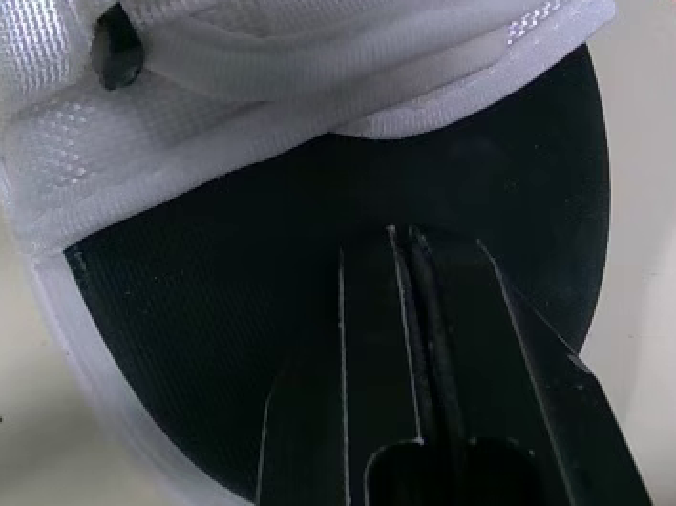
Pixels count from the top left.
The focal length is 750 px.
Question: distance from camera to the surface at [675, 304]? Answer in a sentence.
Answer: The picture puts the surface at [675, 304] at a depth of 13.0 cm.

Question: Can you tell how far the surface at [417, 375] is from the camera? Answer in a sentence.
Answer: From the viewpoint of this photo, the surface at [417, 375] is 6.8 cm away.

Question: If you stretched a string from the surface at [199, 463] straight to the surface at [359, 18], how long would it be? Answer in a sentence.
Answer: The surface at [359, 18] lies at a distance from the surface at [199, 463] of about 5.8 cm.

Question: How far into the scene is the surface at [358, 272], counting from the camera? Answer in a sentence.
Answer: The picture puts the surface at [358, 272] at a depth of 8.3 cm.

Question: what is distance between the surface at [675, 304] and the surface at [205, 205]
Answer in a sentence.
Answer: The 3D distance between the surface at [675, 304] and the surface at [205, 205] comes to 8.4 cm.

